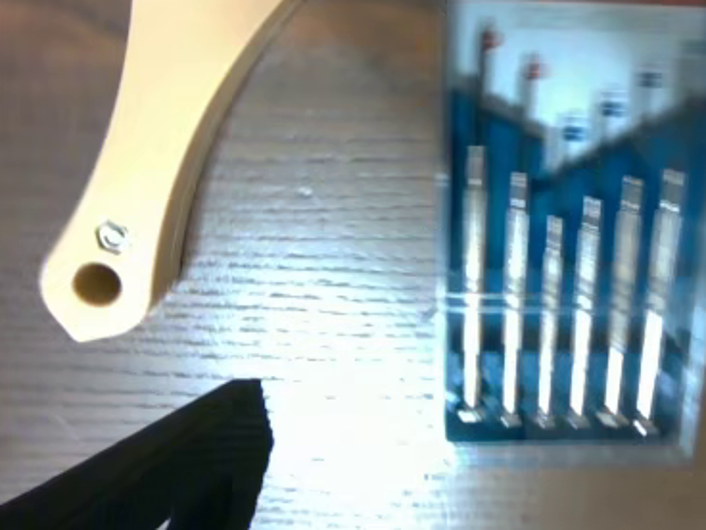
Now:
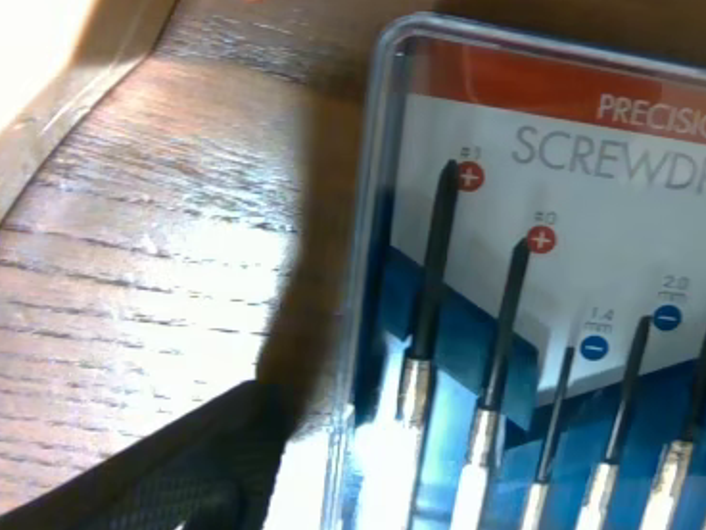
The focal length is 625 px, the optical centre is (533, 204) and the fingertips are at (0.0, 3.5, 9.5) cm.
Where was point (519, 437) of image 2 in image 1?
[540, 187]
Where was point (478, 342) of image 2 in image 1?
[509, 136]
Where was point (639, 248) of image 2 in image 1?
[588, 69]
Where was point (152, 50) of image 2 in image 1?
out of view
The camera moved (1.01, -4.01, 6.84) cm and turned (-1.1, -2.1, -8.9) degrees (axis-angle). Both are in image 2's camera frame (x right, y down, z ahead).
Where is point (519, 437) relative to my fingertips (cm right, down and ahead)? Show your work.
Match in image 1: (540, 187)
Lens distortion: small
With the camera's turn undone = (540, 187) rotated by (1.1, 2.1, 8.9) degrees = (566, 178)
Disparity in y = 178 - 437 = -259 px
Pixels from centre = 178 - 204 = -26 px
Depth = (focal length * move down - pixels from centre * move ahead) / disparity = (625 * (-4.01) - (-26) * 6.84) / (-259) = (-2506.25 - (-177.84)) / (-259) = -2328.41 / (-259) = 9.0 cm
Right of the camera = (x - centre x) * depth / focal length = (519 - 533) * 9.0 / 625 = -0.2 cm
Down from the camera = (y - centre y) * depth / focal length = (437 - 204) * 9.0 / 625 = 3.4 cm
Offset = (right, down, depth) - fingertips = (-0.2, 3.4, 9.0) - (0.0, 3.5, 9.5) = (-0.2, -0.1, -0.5) cm
Between the fingers? yes
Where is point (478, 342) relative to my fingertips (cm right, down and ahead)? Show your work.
Match in image 1: (509, 136)
Lens distortion: small
With the camera's turn undone = (509, 136) rotated by (1.1, 2.1, 8.9) degrees = (544, 123)
Disparity in y = 123 - 342 = -219 px
Pixels from centre = 123 - 204 = -81 px
Depth = (focal length * move down - pixels from centre * move ahead) / disparity = (625 * (-4.01) - (-81) * 6.84) / (-219) = (-2506.25 - (-554.04)) / (-219) = -1952.21 / (-219) = 8.9 cm
Right of the camera = (x - centre x) * depth / focal length = (478 - 533) * 8.9 / 625 = -0.8 cm
Down from the camera = (y - centre y) * depth / focal length = (342 - 204) * 8.9 / 625 = 2.0 cm
Offset = (right, down, depth) - fingertips = (-0.8, 2.0, 8.9) - (0.0, 3.5, 9.5) = (-0.8, -1.5, -0.6) cm
Between the fingers? maybe
